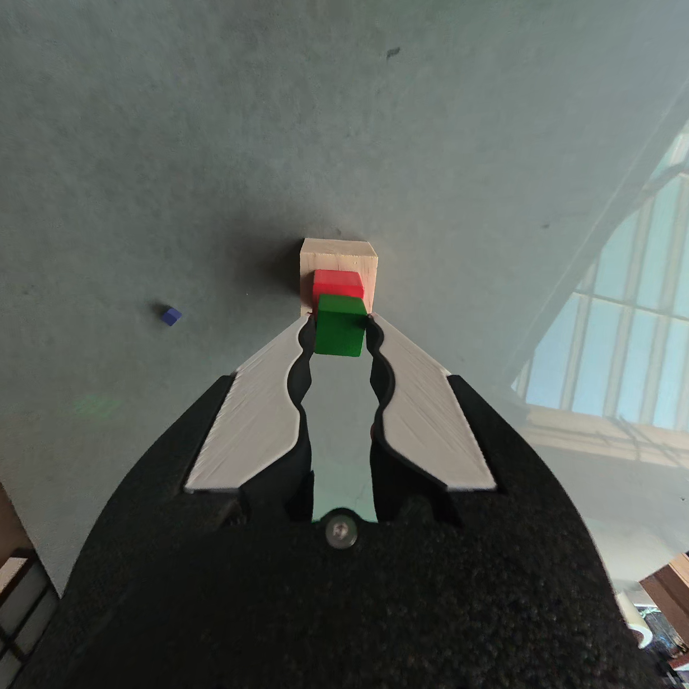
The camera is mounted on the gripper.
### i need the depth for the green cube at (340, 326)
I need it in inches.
About 5.7in

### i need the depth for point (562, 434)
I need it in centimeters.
About 35.3cm

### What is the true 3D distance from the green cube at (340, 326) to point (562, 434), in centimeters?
About 36.0cm

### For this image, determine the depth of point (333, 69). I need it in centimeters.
About 17.8cm

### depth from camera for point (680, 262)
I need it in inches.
About 9.8in

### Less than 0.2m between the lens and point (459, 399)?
Yes

